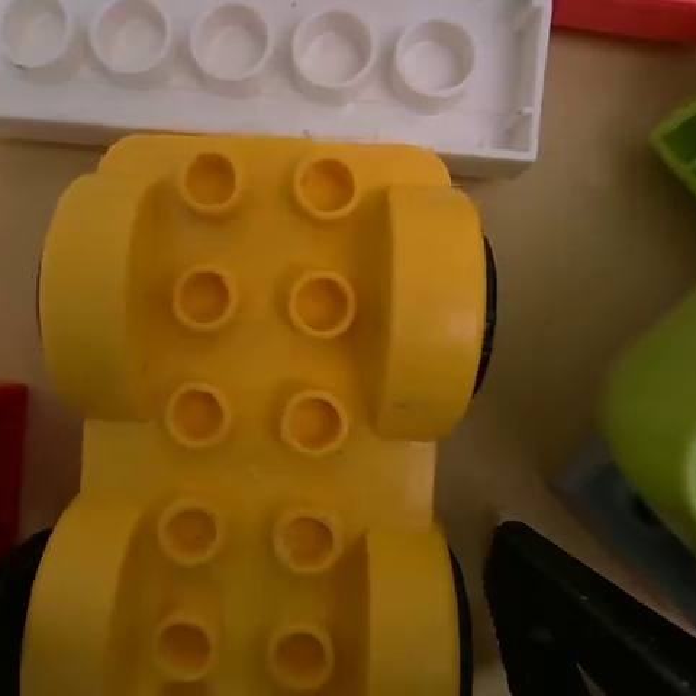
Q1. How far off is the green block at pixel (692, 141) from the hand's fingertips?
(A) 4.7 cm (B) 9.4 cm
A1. (B)

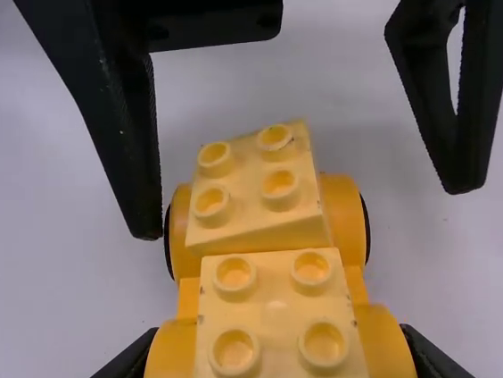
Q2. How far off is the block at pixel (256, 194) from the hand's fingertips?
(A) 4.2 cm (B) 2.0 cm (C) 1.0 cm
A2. (A)

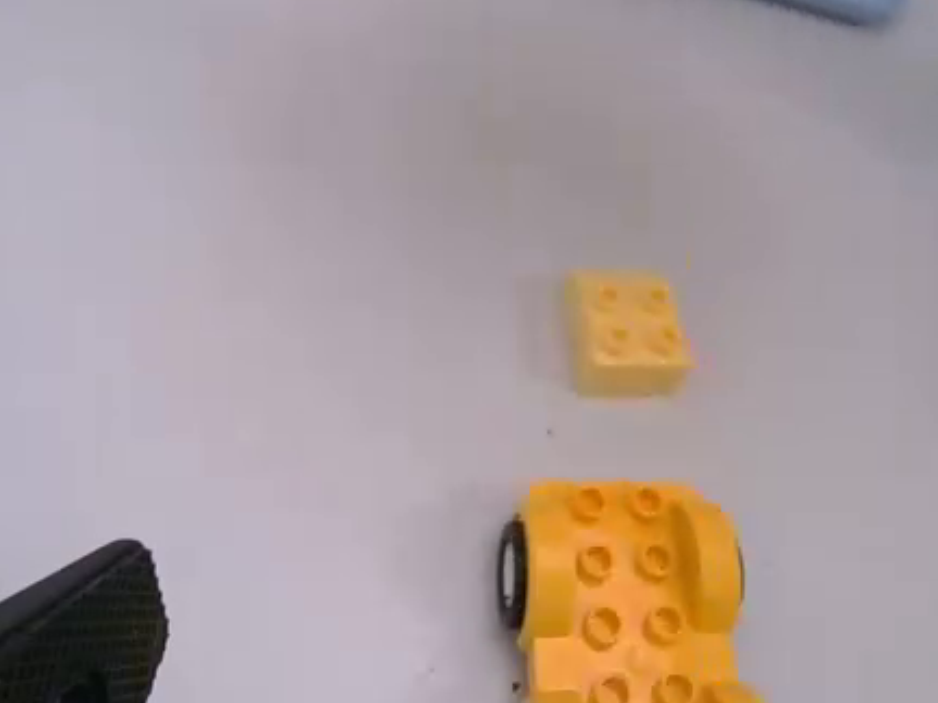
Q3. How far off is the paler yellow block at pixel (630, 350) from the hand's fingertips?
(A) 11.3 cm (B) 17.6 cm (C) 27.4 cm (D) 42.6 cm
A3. (B)

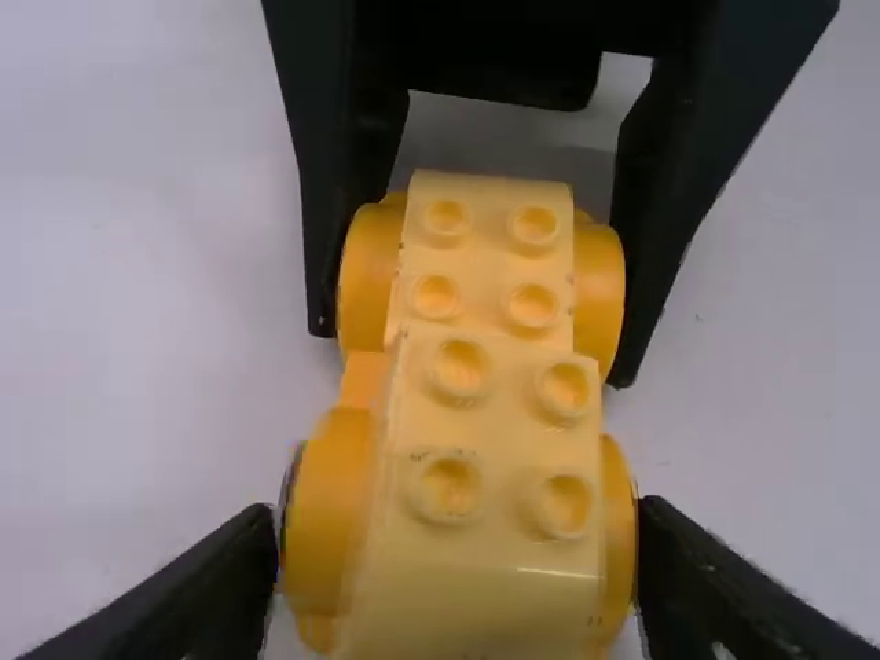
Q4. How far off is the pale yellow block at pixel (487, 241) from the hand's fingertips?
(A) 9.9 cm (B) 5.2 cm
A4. (B)

